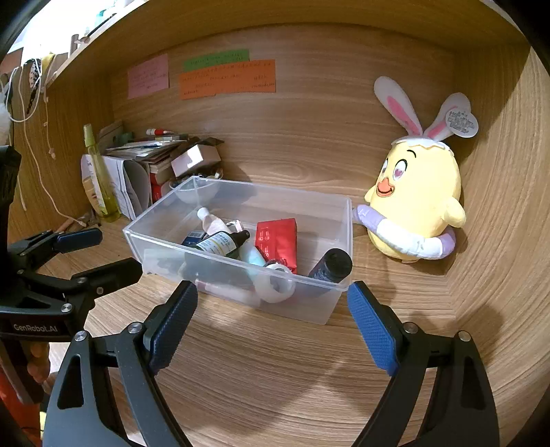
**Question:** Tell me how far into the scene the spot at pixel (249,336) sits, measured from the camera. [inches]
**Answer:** 7.8

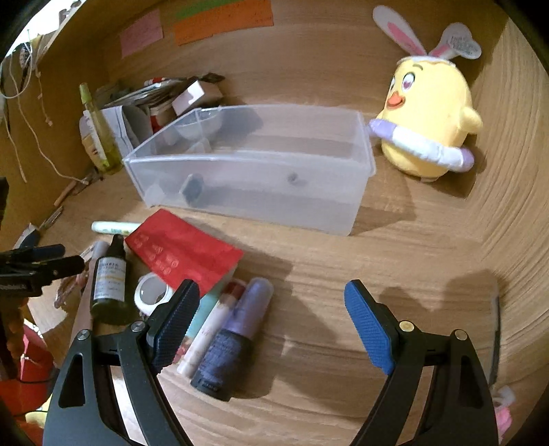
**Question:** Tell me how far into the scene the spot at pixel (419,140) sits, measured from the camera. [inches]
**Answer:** 6.7

